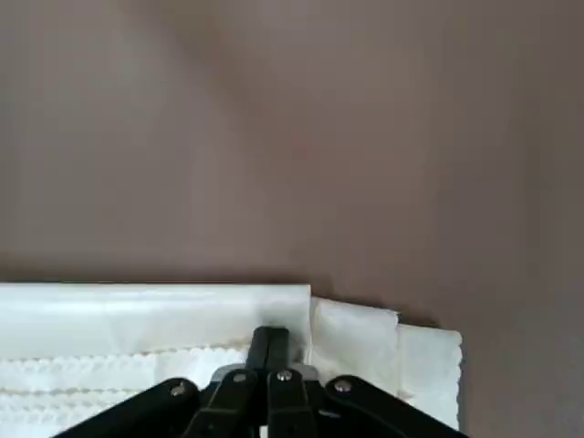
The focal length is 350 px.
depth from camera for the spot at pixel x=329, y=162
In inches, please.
6.5 inches
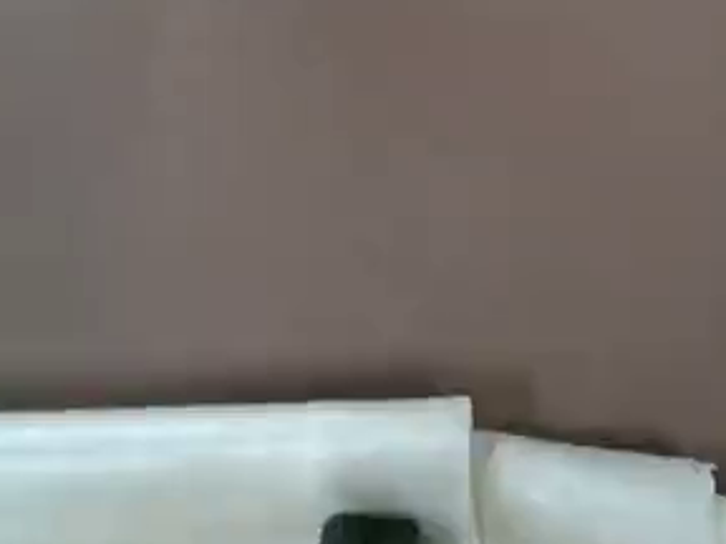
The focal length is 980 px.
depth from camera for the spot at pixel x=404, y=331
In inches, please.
6.4 inches
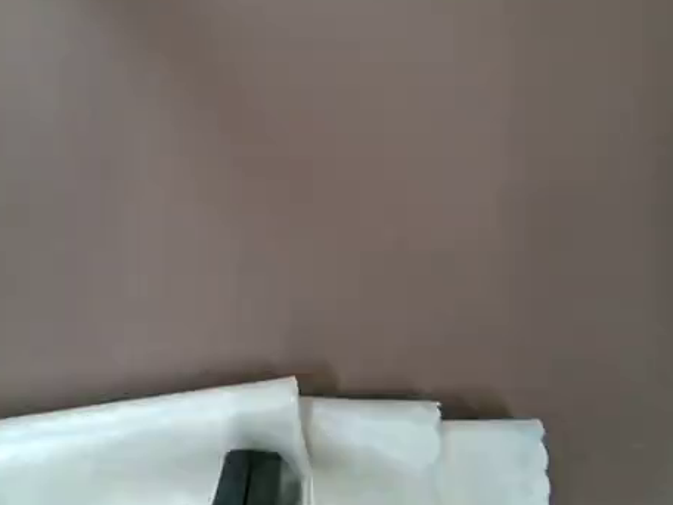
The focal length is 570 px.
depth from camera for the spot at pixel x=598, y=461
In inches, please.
5.9 inches
